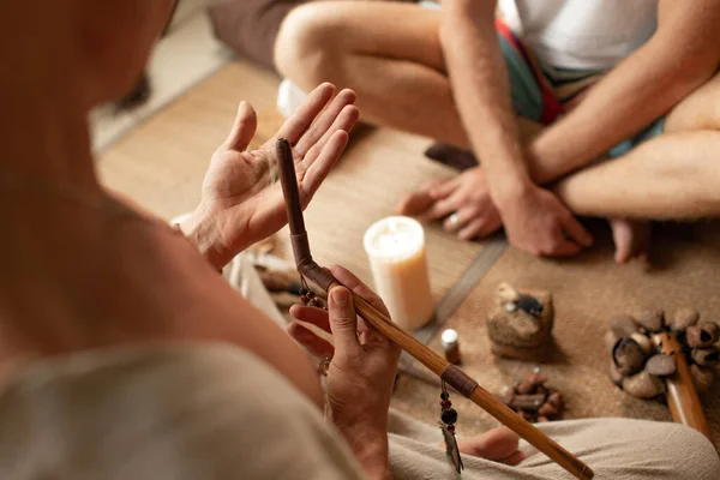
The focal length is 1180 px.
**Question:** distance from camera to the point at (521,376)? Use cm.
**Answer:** That's 138.1 cm.

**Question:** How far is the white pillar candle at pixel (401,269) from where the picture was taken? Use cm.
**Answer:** 136.7 cm or so.

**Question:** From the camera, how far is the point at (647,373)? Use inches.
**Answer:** The point at (647,373) sits about 51.5 in away.

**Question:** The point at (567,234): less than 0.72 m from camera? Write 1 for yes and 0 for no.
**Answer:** 0

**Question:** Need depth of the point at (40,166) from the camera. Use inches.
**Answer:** 29.9 in.

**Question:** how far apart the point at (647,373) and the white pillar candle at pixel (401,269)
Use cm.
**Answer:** 30.0 cm

